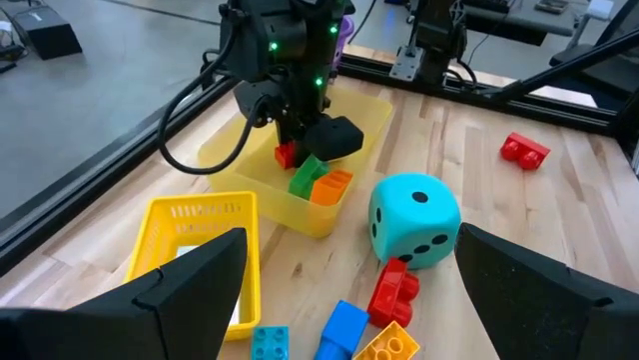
I need to know: is the spot at (x=156, y=26) nearer the camera than the spot at (x=352, y=222) is?
A) No
B) Yes
A
Depth to the spot at (x=345, y=216), please.
A) 41.9cm
B) 25.5cm
A
Is the spot at (x=580, y=339) at a shallower depth than the orange brick at (x=334, y=185)?
A) Yes
B) No
A
